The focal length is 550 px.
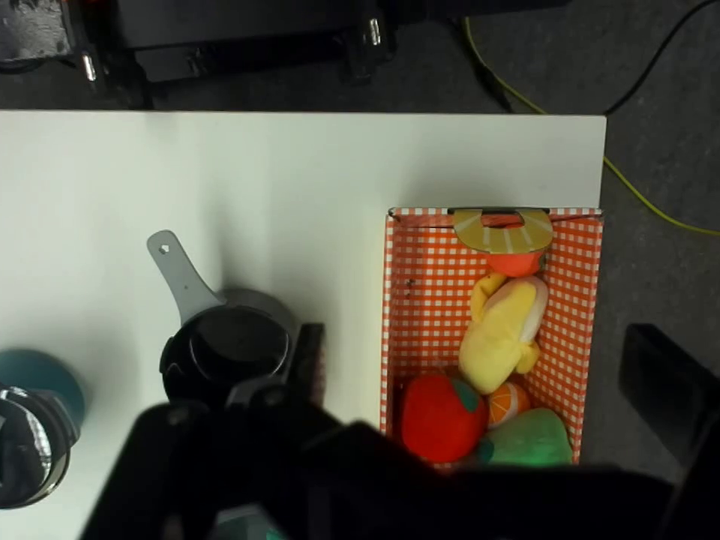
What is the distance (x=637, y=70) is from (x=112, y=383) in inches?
51.31

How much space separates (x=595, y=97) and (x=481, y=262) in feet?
3.149

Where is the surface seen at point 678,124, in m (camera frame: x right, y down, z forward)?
(0.772, -0.352, 1.328)

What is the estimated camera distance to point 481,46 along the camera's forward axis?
1230 millimetres

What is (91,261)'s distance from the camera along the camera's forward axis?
499 millimetres

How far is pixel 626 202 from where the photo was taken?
1.354 meters

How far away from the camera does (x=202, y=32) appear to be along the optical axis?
1.443 feet

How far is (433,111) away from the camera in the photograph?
1.245 meters

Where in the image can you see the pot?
(50,374)

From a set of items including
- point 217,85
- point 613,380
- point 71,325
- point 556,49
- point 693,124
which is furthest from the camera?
point 613,380

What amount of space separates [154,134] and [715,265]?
145.4 centimetres

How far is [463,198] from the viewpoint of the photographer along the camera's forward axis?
1.728 feet

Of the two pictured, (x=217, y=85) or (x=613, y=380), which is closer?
(x=217, y=85)

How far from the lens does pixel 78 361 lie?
517 mm

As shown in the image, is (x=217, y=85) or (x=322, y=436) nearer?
(x=322, y=436)

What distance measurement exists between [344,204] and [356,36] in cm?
14.6

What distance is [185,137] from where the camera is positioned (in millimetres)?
486

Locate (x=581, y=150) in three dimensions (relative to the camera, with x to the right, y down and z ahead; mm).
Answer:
(214, -115, 529)
